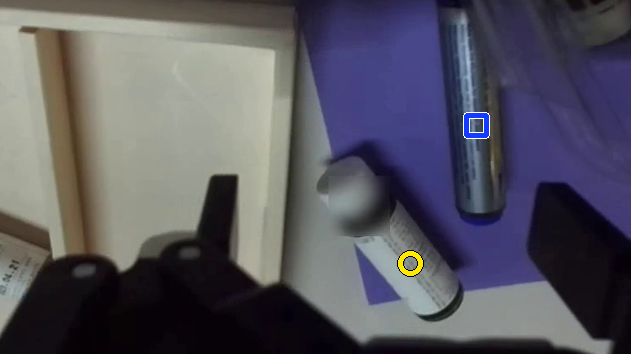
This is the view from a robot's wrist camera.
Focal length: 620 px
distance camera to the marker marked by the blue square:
22.2 cm
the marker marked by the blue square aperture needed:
1.9 cm
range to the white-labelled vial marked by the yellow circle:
24.1 cm
